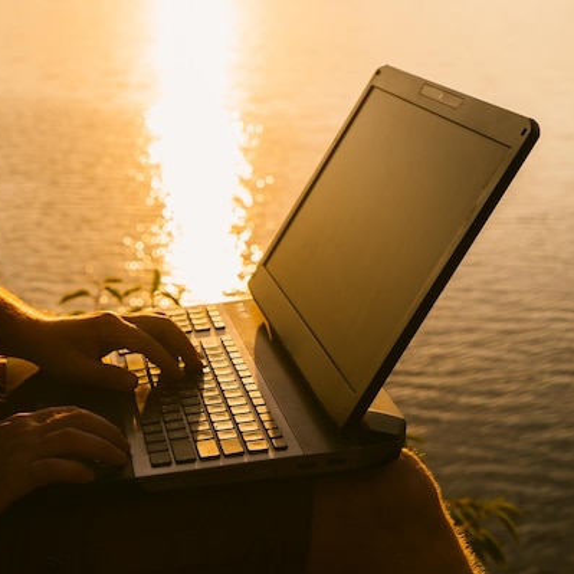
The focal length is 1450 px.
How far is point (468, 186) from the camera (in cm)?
93.2
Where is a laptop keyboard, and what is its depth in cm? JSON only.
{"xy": [205, 400], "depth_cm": 102.4}
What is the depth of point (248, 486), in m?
0.948
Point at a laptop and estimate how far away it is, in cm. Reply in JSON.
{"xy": [325, 299], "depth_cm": 104.6}
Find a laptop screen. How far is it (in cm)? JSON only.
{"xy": [374, 242], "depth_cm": 101.4}
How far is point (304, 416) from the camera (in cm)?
98.1
